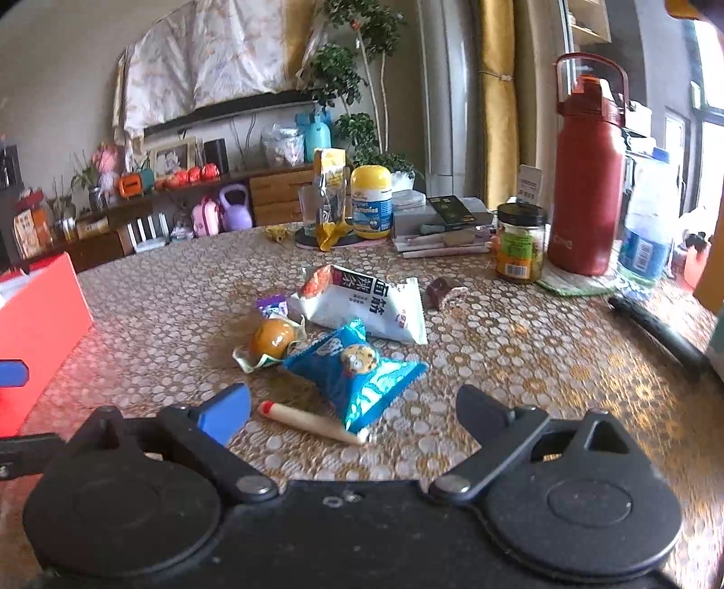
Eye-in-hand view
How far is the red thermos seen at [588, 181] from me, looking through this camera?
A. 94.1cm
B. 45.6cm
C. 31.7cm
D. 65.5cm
C. 31.7cm

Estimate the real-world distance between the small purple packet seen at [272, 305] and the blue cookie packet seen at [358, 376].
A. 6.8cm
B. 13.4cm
B. 13.4cm

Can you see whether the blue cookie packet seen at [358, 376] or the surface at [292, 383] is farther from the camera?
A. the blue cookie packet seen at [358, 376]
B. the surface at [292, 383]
B. the surface at [292, 383]

